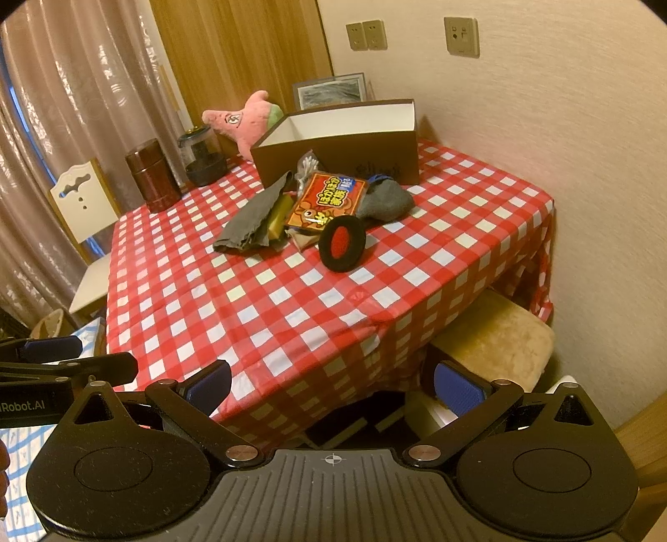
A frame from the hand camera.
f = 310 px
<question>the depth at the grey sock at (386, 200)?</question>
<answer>50.5 centimetres.</answer>
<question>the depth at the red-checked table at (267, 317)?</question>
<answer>42.5 centimetres.</answer>
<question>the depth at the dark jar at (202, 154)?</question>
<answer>74.7 centimetres.</answer>
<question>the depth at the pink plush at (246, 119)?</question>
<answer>76.4 centimetres.</answer>
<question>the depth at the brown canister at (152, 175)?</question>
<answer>69.1 centimetres.</answer>
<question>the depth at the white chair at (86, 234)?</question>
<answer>126.5 centimetres.</answer>
